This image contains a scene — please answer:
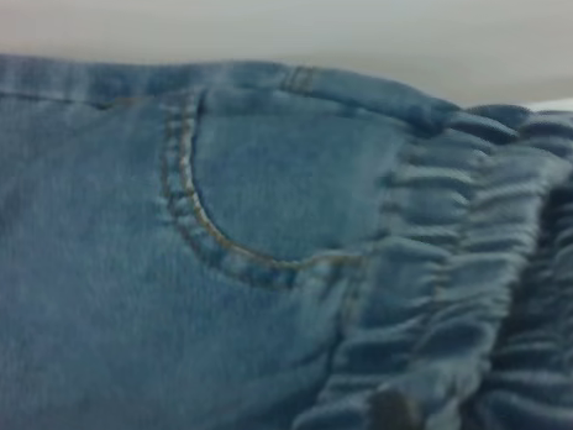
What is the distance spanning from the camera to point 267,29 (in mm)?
335

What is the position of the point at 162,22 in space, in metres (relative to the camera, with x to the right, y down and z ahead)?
(-0.057, -0.089, 0.354)

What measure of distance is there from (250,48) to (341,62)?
0.048 m

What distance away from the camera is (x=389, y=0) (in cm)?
31.4

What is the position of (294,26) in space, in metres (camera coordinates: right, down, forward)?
(0.004, -0.081, 0.329)

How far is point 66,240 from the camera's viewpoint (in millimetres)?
288

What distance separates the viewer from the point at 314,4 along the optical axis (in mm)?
327

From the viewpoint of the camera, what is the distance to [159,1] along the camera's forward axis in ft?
1.137

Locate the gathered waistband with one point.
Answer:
(498, 311)

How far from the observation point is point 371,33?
0.310 meters

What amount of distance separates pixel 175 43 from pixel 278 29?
0.175 ft

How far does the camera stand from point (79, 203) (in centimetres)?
29.2

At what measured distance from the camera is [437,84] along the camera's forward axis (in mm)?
288
